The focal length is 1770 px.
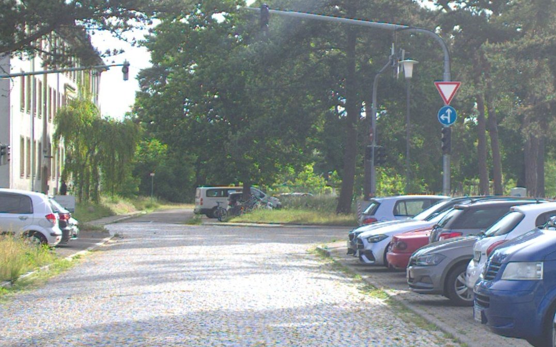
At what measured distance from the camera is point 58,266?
34.1 m

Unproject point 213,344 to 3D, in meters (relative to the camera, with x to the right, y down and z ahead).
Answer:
(-0.64, 1.69, 17.54)

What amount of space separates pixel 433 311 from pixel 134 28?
3446 cm

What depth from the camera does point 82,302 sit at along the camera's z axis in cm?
2395

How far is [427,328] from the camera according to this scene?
835 inches

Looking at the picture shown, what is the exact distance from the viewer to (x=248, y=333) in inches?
743

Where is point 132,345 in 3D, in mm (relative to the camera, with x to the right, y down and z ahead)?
(-1433, 1683, 17429)

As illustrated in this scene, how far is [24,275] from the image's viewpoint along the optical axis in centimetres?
2937

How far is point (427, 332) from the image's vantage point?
67.0 feet

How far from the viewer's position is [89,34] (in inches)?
2490

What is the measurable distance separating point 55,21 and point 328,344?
42.0 metres

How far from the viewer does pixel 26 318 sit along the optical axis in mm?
20989

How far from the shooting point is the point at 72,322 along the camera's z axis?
20161 millimetres

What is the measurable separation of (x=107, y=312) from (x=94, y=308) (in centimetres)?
96

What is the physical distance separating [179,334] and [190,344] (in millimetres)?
1091

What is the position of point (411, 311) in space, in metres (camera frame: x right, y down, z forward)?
(1.83, 1.87, 24.21)
